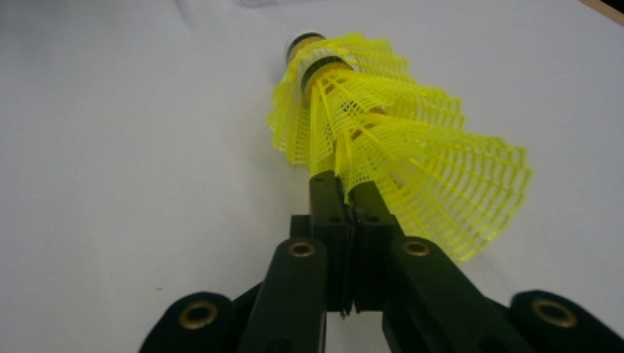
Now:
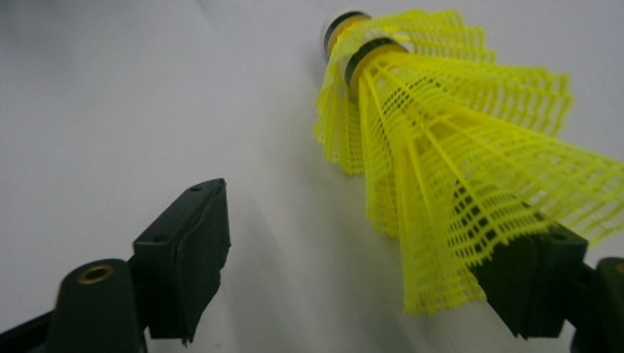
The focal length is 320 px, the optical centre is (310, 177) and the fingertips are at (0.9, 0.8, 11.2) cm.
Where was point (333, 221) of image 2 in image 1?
[275, 198]
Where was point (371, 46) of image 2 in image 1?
[325, 61]
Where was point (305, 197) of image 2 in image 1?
[253, 177]
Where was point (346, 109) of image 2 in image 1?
[297, 112]
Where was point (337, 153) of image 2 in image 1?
[285, 144]
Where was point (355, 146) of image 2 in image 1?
[301, 143]
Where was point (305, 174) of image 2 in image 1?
[255, 158]
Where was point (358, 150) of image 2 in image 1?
[303, 146]
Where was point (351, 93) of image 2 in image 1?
[304, 99]
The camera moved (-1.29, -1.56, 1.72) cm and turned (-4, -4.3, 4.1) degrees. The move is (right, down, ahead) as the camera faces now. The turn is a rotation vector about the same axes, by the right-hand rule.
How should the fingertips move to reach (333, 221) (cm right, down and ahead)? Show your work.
Match in image 1: (275, 198)
Lens distortion: small
Corrected for the turn = (275, 198) rotated by (4, 4.3, -4.1) degrees = (300, 177)
Parallax in y = 177 - 221 = -44 px
Pixels from centre = 177 - 177 = 0 px
Depth = (focal length · move down - pixels from centre · move ahead) / parallax = (320 · (-1.56) - 0 · 1.72) / (-44) = (-499.2 - 0) / (-44) = -499.2 / (-44) = 11.3 cm
Right of the camera = (x - centre x) · depth / focal length = (333 - 310) · 11.3 / 320 = 0.8 cm
Down from the camera = (y - centre y) · depth / focal length = (221 - 177) · 11.3 / 320 = 1.6 cm
Offset = (right, down, depth) - fingertips = (0.8, 1.6, 11.3) - (0.9, 0.8, 11.2) = (-0.1, 0.8, 0.1) cm
Between the fingers? yes
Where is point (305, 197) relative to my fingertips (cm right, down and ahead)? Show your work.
Match in image 1: (253, 177)
Lens distortion: small
Corrected for the turn = (253, 177) rotated by (4, 4.3, -4.1) degrees = (277, 158)
Parallax in y = 158 - 197 = -39 px
Pixels from centre = 158 - 177 = -19 px
Depth = (focal length · move down - pixels from centre · move ahead) / parallax = (320 · (-1.56) - (-19) · 1.72) / (-39) = (-499.2 - (-32.68)) / (-39) = -466.52 / (-39) = 12.0 cm
Right of the camera = (x - centre x) · depth / focal length = (305 - 310) · 12.0 / 320 = -0.2 cm
Down from the camera = (y - centre y) · depth / focal length = (197 - 177) · 12.0 / 320 = 0.8 cm
Offset = (right, down, depth) - fingertips = (-0.2, 0.8, 12.0) - (0.9, 0.8, 11.2) = (-1.1, 0.0, 0.8) cm
Between the fingers? maybe
